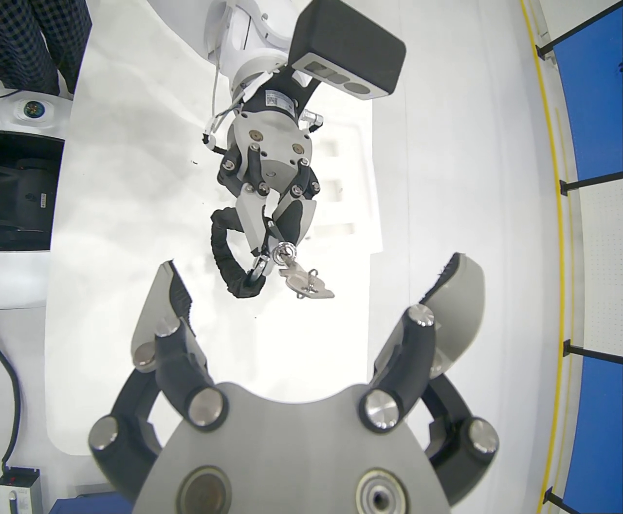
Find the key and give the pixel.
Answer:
[305, 283]

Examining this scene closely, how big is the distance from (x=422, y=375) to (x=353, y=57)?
16.9 cm

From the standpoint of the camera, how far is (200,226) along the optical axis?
1.414 feet

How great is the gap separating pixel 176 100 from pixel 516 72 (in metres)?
2.427

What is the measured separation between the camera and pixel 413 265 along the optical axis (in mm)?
1310

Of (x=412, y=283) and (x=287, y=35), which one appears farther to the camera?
(x=412, y=283)

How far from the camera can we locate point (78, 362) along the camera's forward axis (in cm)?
35.5

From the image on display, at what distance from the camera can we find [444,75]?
1.347 meters

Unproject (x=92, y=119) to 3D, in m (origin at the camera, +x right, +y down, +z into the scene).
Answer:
(-0.363, -0.220, 0.377)

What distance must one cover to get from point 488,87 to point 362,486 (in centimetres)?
221.0

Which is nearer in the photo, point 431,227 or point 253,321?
point 253,321

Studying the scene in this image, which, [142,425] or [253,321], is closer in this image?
[142,425]

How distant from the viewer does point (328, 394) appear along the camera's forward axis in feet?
1.633

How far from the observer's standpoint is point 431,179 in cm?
132.5

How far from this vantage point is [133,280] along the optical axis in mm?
391

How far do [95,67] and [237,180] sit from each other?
45.4 centimetres

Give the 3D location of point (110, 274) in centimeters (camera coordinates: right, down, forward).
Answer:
(-32.3, 4.6, 37.9)

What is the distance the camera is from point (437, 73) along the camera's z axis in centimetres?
133.0
